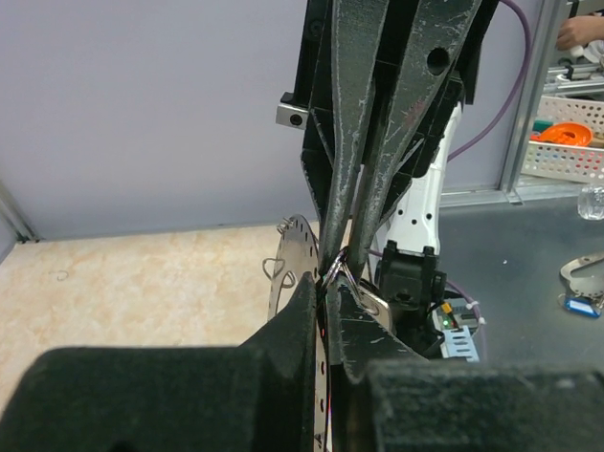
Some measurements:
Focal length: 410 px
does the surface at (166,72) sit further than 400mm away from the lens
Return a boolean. True
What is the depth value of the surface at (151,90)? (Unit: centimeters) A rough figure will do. About 71cm
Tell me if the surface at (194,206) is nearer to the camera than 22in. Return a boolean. False
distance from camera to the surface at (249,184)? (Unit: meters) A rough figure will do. About 0.83m
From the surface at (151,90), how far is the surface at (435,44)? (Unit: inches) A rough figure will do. About 27in
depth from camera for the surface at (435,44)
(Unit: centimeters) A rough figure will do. About 13cm
